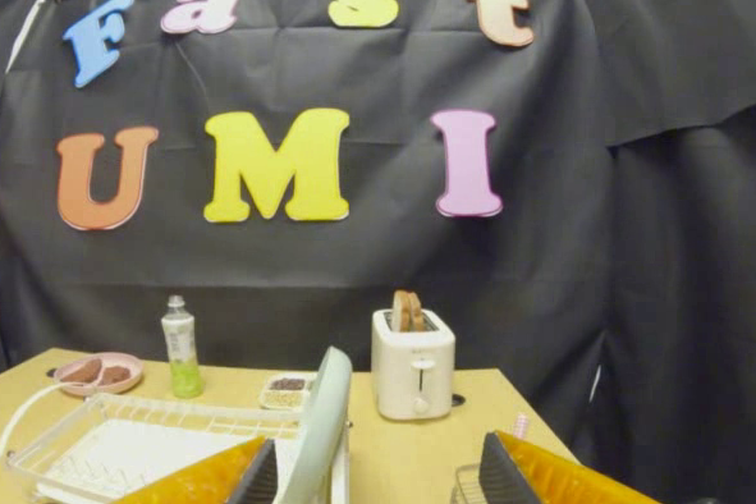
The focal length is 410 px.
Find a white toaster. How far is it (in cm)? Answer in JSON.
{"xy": [412, 362], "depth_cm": 62.8}
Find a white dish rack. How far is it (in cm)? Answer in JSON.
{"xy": [152, 439], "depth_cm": 48.7}
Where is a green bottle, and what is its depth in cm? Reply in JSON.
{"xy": [179, 348], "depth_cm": 68.1}
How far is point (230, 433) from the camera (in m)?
0.54
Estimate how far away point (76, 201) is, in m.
0.84
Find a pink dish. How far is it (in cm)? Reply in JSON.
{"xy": [97, 372], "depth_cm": 70.6}
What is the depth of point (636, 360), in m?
0.83
